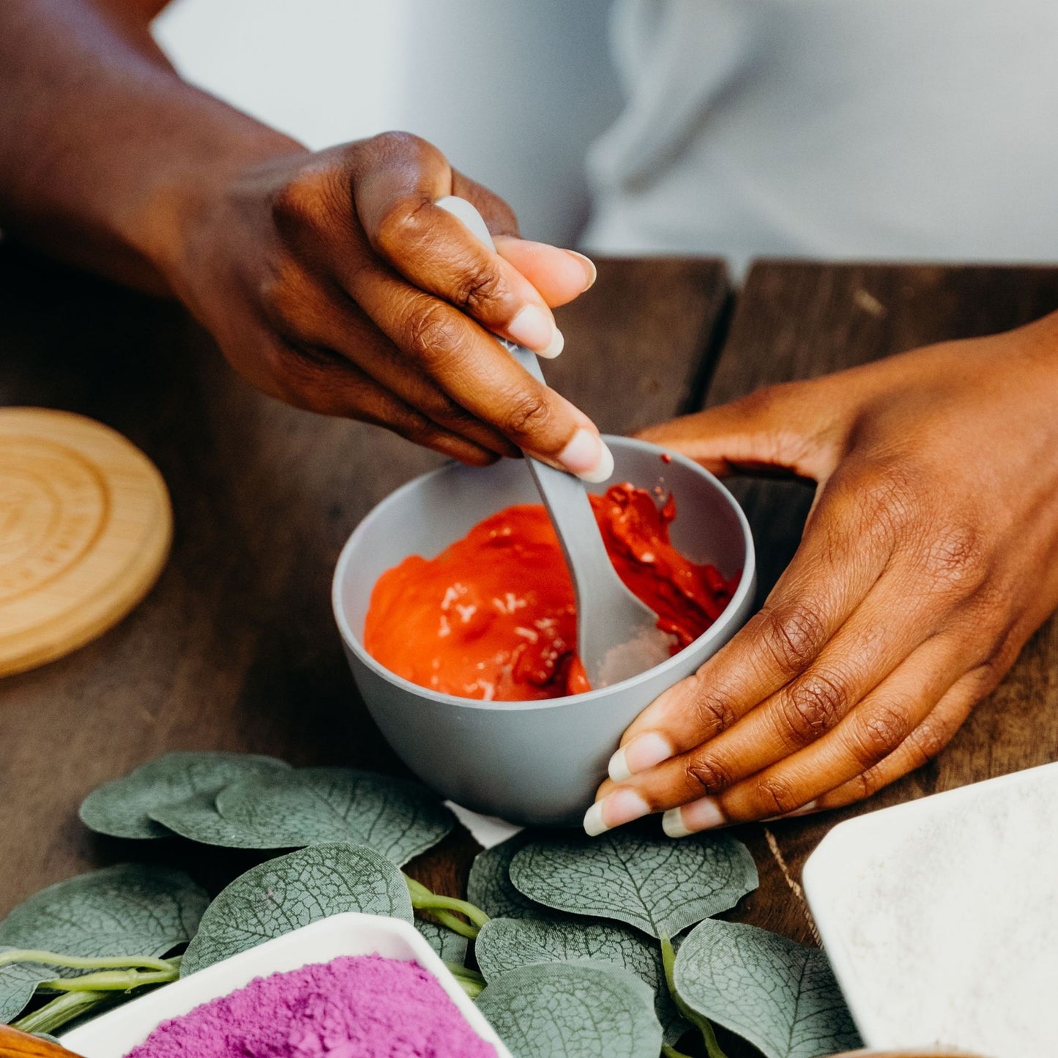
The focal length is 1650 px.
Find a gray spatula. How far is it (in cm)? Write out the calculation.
Position in the image: (581, 542)
Opposite edges: (449, 195), (627, 677)
Size in the image = √((627 - 449)² + (677 - 195)²) = 514 px
Physical size ≈ 13.2 cm
Depth = focal length · physical size / size in the image = 1650 · 13.2 / 514 = 42.4 cm
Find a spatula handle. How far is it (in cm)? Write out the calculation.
Position in the image: (543, 474)
Opposite edges: (454, 195), (584, 611)
Size in the image = √((584 - 454)² + (611 - 195)²) = 436 px
Physical size ≈ 11.0 cm
Depth = focal length · physical size / size in the image = 1650 · 11.0 / 436 = 41.6 cm
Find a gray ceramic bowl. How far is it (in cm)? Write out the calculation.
Position in the image: (526, 732)
Opposite edges: (399, 755), (710, 475)
Size in the image = √((710 - 399)² + (755 - 475)²) = 418 px
Physical size ≈ 10.0 cm
Depth = focal length · physical size / size in the image = 1650 · 10.0 / 418 = 39.5 cm
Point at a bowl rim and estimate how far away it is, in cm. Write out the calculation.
Position in the image: (563, 701)
Opposite edges: (337, 624), (753, 567)
Size in the image = √((753 - 337)² + (624 - 567)²) = 420 px
Physical size ≈ 10.1 cm
Depth = focal length · physical size / size in the image = 1650 · 10.1 / 420 = 39.7 cm
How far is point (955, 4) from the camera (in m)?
0.59
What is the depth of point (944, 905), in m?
0.34
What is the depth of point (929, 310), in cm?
56.7
